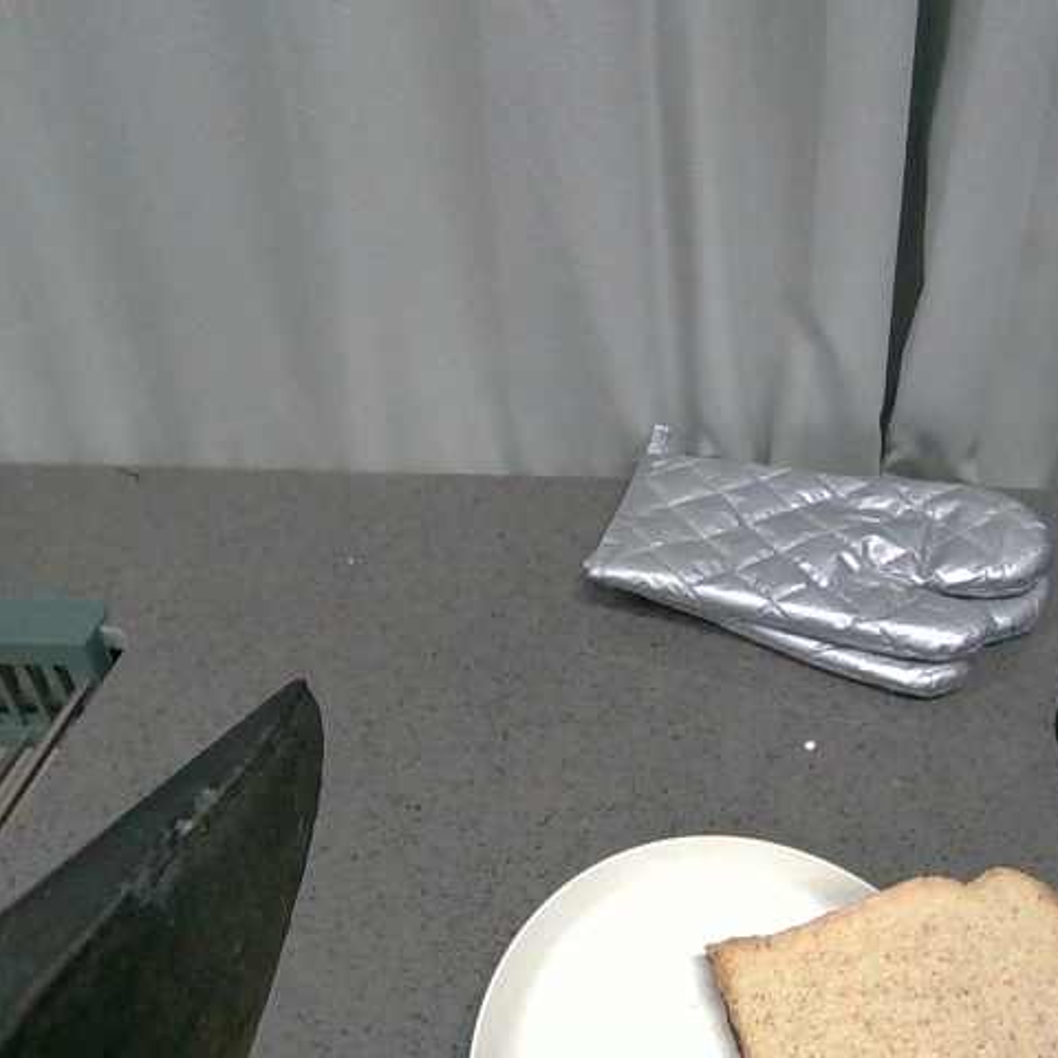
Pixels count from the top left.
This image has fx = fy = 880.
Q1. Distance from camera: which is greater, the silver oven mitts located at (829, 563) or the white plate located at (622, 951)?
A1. silver oven mitts

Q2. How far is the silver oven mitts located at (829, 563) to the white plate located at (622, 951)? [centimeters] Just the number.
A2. 25.6

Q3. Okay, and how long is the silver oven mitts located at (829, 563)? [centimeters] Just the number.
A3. 25.6

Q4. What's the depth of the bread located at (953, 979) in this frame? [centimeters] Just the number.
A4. 31.4

